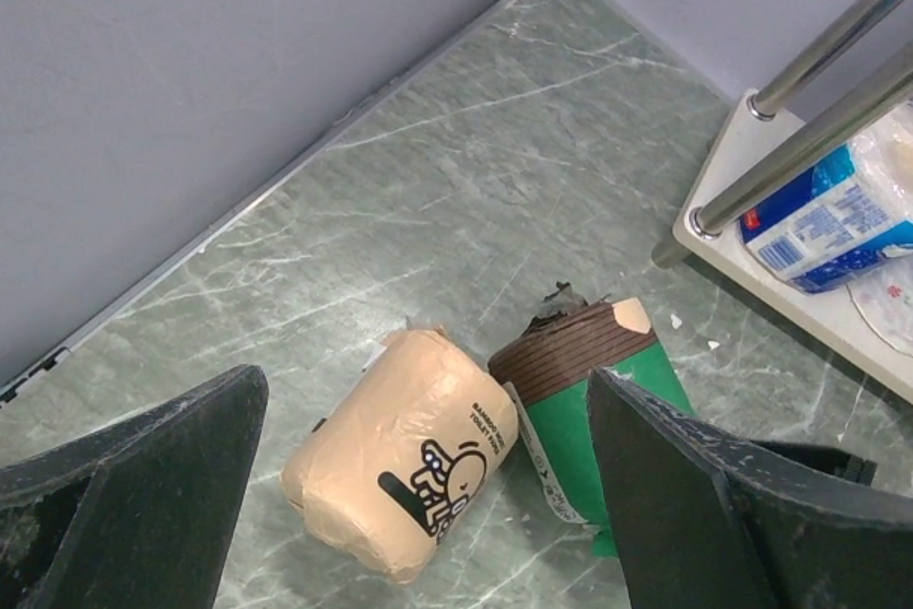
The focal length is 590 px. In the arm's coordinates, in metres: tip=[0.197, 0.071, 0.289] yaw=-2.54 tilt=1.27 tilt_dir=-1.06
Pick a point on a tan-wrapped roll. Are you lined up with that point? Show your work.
Tan-wrapped roll: at (384, 477)
Going straight down, the gripper lands at: (363, 466)
Error right in the picture ≈ 0.011 m
Error up in the picture ≈ -0.005 m
Picture right, in the arm's axes = (cos(yaw), sin(yaw)) = (cos(-2.54), sin(-2.54)) = (-0.824, -0.566)
Picture up, in the arm's axes = (-sin(yaw), cos(yaw)) = (0.566, -0.824)
Move = error right × picture right + error up × picture up = 0.011 × (-0.824, -0.566) + (-0.005) × (0.566, -0.824) = (-0.012, -0.002) m
Goal = tip + move = (0.197, 0.071) + (-0.012, -0.002) = (0.185, 0.069) m
Length of the move = √((-0.012)² + (-0.002)²) = 0.012 m
Lined up (within 0.02 m)? 0.012 < 0.02, so yes
